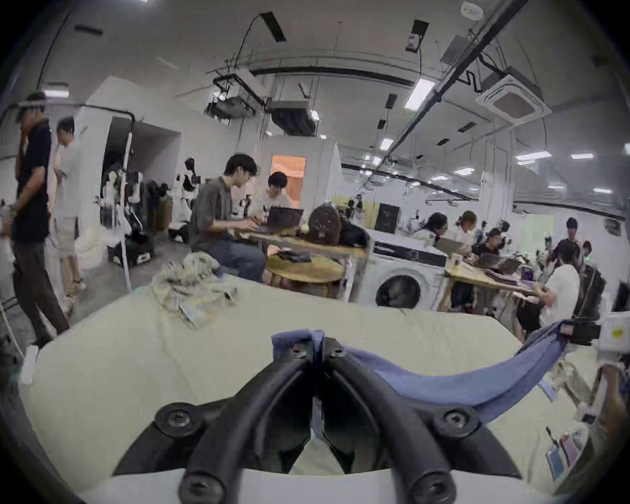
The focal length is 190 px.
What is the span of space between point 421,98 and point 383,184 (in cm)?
482.5

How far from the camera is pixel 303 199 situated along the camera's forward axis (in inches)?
238.86

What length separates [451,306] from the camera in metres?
1.88

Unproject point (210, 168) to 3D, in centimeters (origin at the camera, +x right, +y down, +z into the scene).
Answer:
(-291.0, -233.7, 463.5)

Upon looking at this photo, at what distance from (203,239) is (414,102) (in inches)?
167.31

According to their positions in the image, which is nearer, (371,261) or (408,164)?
(371,261)

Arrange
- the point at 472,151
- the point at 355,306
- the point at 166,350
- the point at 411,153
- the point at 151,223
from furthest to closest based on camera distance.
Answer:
1. the point at 411,153
2. the point at 472,151
3. the point at 151,223
4. the point at 355,306
5. the point at 166,350

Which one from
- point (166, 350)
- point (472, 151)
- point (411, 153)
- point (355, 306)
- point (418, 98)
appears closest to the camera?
point (166, 350)

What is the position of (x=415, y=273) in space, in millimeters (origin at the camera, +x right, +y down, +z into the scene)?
(699, 146, 1227)

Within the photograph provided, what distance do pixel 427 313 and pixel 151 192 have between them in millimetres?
5048

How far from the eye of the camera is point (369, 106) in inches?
231.81

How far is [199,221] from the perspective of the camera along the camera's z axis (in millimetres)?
1212

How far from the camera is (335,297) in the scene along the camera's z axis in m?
1.61

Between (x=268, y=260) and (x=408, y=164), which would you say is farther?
(x=408, y=164)

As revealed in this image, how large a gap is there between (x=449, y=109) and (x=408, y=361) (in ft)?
24.54

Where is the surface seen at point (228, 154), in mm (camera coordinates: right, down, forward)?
(-2661, -3008, 5158)

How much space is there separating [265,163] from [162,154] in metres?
3.33

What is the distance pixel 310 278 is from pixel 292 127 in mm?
5190

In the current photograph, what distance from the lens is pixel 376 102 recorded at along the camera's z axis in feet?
18.00

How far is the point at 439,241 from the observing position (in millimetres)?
1490

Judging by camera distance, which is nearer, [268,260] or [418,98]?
[268,260]

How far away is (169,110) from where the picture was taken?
2708 millimetres

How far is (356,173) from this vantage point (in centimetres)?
734.7
